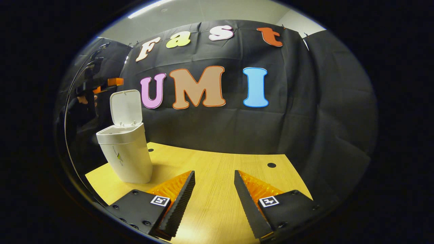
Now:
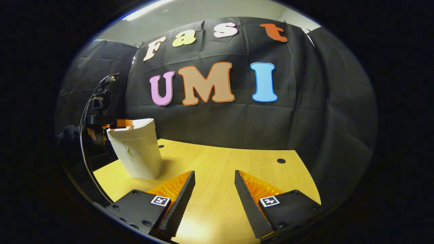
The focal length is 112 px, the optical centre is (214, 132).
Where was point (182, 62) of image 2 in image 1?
[175, 64]
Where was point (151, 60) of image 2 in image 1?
[144, 61]
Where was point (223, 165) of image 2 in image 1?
[214, 169]
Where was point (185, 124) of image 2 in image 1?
[175, 128]
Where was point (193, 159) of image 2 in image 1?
[183, 163]
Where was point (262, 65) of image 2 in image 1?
[255, 70]
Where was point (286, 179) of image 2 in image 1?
[277, 182]
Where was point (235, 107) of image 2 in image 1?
[225, 112]
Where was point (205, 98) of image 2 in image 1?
[196, 102]
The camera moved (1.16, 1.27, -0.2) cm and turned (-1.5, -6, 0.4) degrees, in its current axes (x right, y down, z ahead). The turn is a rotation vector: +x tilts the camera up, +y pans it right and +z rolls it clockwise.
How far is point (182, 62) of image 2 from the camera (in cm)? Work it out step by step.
Same point in image 1: (175, 64)
Lens distortion: too large to triangulate
Depth: about 61.0 cm
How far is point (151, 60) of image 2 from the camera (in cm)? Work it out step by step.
Same point in image 1: (144, 61)
Lens distortion: too large to triangulate
Depth: about 65.1 cm
